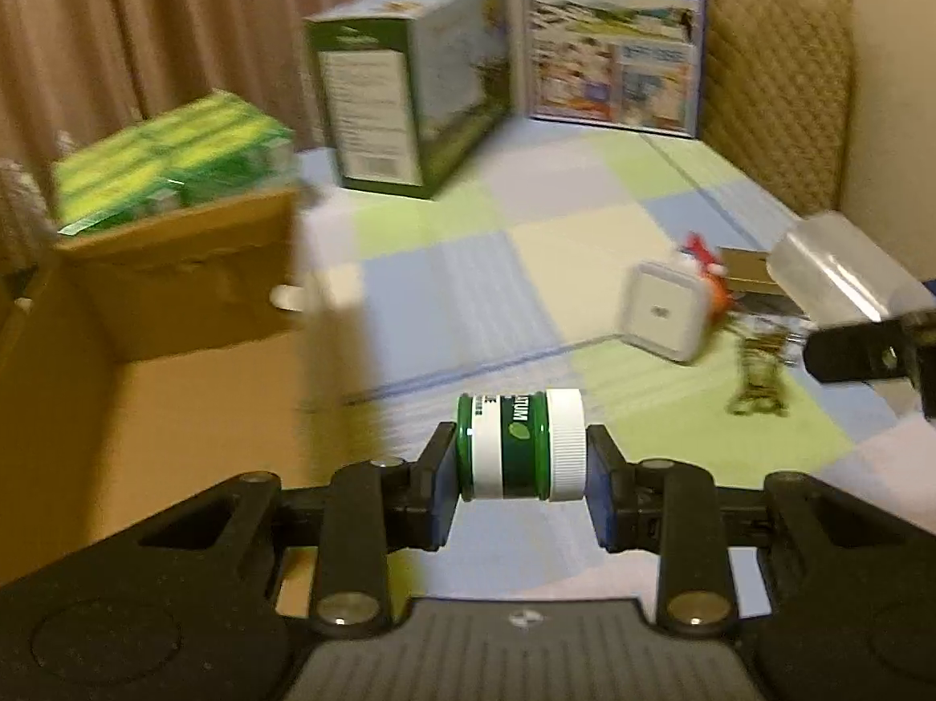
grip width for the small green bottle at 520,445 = 3.0 cm
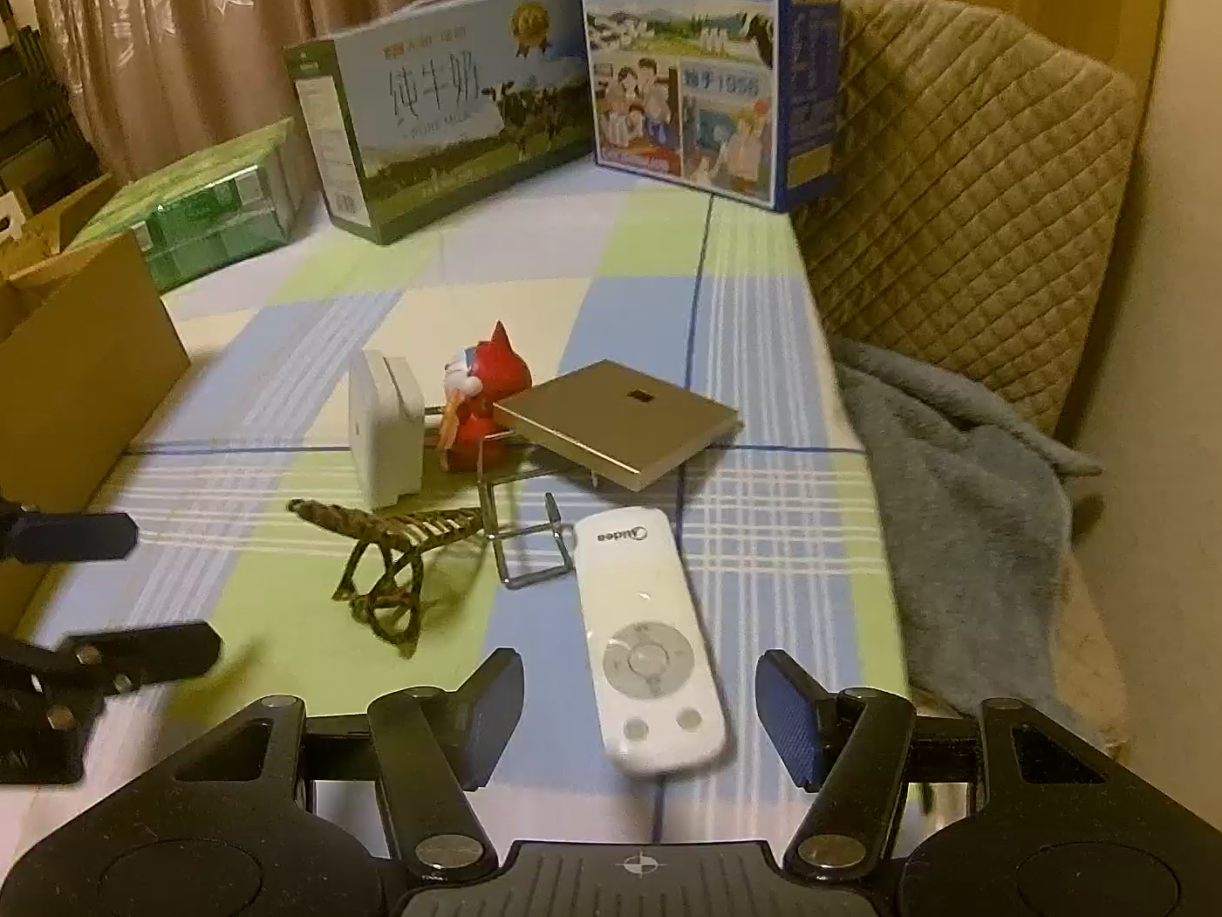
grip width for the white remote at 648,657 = 4.2 cm
